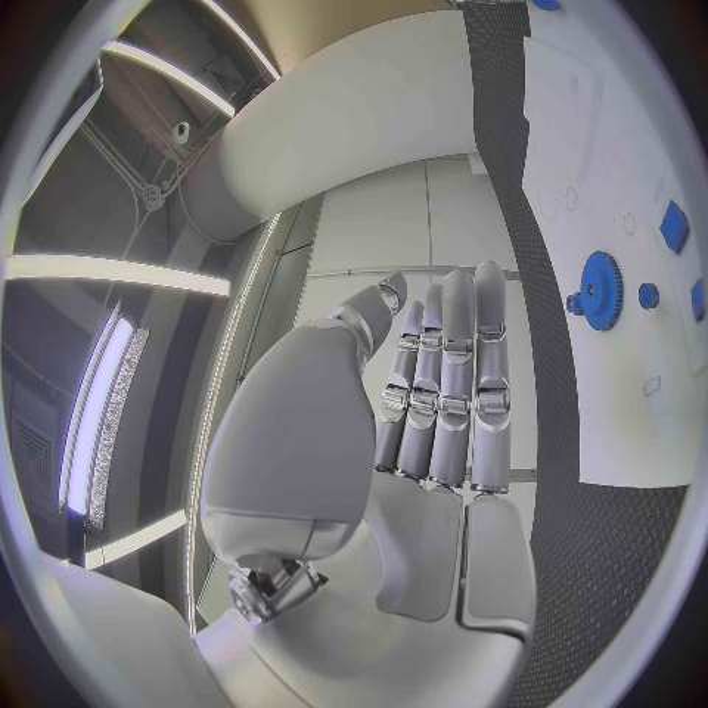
Guess how far the spot at pixel x=219, y=376 is from the lens. Give it in m. No need to be exact. -> 1.4m
Quick check: how far is the spot at pixel x=310, y=160 from the spot at pixel x=385, y=173, in m? No need to be exact. -> 0.7m
How far away does the spot at pixel x=208, y=427 sit from the point where this was shot, in m? No need to be exact. -> 1.2m
Which lies at a shorter distance from the camera: the spot at pixel x=219, y=252 or the spot at pixel x=521, y=424? -> The spot at pixel x=521, y=424
Which is nearer to the camera, would you say: the spot at pixel x=385, y=173 or the spot at pixel x=310, y=160? -> The spot at pixel x=310, y=160
From where this photo was taken, how far away is the spot at pixel x=205, y=170, in m? No need to be exact. -> 1.0m
